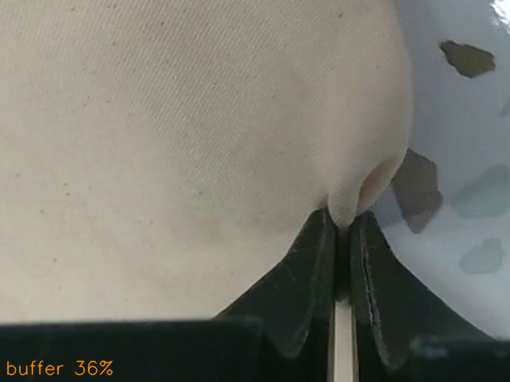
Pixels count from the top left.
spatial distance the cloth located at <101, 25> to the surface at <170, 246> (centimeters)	6.3
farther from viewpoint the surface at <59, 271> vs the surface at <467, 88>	surface at <59, 271>
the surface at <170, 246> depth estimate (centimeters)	16.4
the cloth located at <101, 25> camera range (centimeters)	12.8
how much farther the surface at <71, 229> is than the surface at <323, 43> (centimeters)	4.8
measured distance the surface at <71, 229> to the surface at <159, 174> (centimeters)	3.5
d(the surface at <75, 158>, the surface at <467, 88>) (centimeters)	9.6
